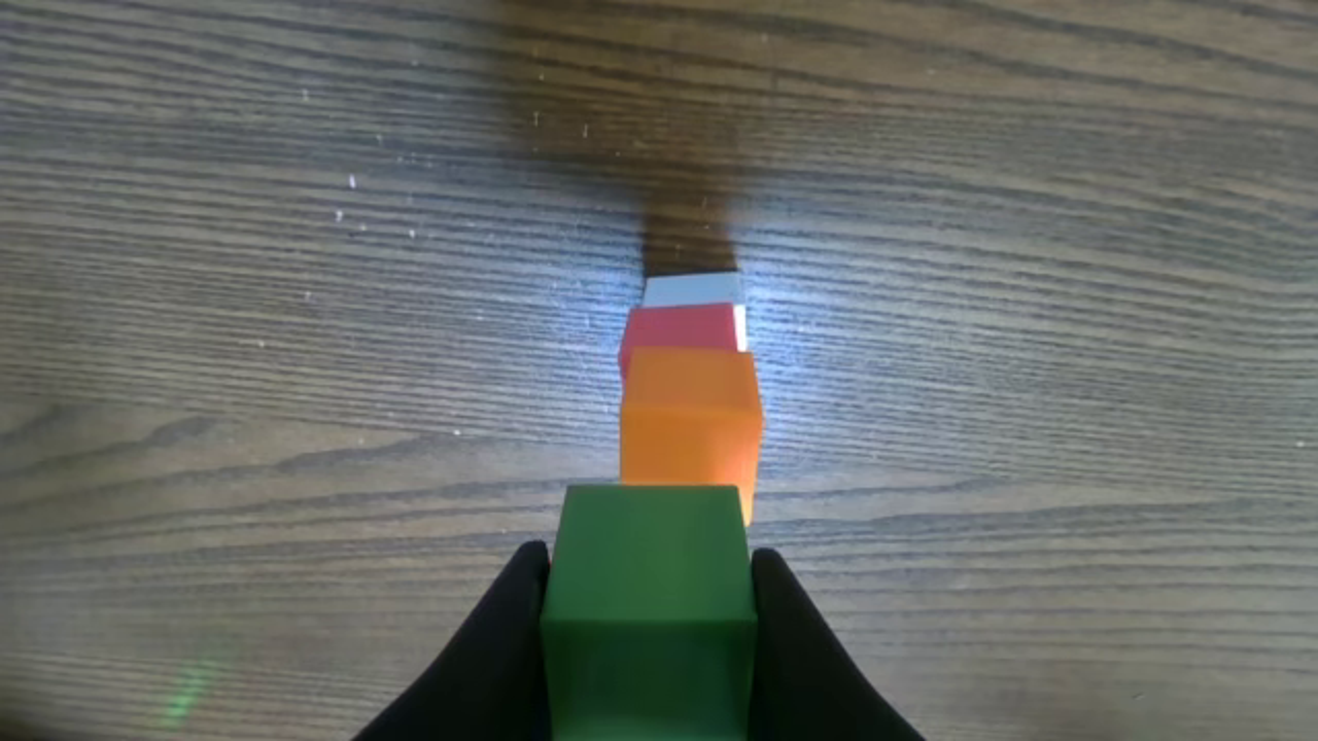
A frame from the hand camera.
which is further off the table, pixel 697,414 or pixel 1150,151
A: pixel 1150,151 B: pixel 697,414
B
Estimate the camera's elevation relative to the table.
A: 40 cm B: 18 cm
B
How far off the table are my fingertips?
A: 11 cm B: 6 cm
A
